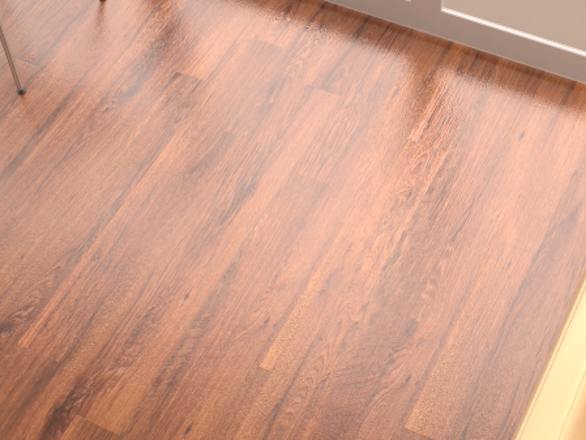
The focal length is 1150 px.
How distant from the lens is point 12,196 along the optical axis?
3.29m

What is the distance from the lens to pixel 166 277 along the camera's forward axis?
3.09m

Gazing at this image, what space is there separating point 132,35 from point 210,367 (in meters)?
1.23

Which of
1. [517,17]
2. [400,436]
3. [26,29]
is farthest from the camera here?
[26,29]

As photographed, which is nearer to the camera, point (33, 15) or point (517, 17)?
point (517, 17)

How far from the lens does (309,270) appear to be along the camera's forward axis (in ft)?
10.1

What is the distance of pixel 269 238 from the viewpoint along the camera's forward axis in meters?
3.14

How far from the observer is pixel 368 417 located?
2.80 metres

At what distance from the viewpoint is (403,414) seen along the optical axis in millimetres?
2797

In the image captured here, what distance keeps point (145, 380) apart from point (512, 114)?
1.31 m

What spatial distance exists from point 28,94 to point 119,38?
337 mm

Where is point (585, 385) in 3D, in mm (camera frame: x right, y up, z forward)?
(499, -283, 1937)

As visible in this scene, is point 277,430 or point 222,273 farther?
point 222,273

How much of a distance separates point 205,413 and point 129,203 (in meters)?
0.70

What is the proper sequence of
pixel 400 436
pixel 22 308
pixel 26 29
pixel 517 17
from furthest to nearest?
pixel 26 29
pixel 517 17
pixel 22 308
pixel 400 436

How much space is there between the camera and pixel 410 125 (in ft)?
11.0

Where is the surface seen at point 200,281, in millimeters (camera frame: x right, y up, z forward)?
(-243, -162, 3072)

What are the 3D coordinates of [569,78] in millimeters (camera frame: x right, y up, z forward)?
(830, 423, 3408)

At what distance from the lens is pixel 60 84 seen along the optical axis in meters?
3.54

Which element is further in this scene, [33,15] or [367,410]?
[33,15]

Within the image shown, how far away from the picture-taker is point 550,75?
342 cm

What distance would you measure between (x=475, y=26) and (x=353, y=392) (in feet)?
4.01

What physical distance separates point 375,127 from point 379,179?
194 millimetres
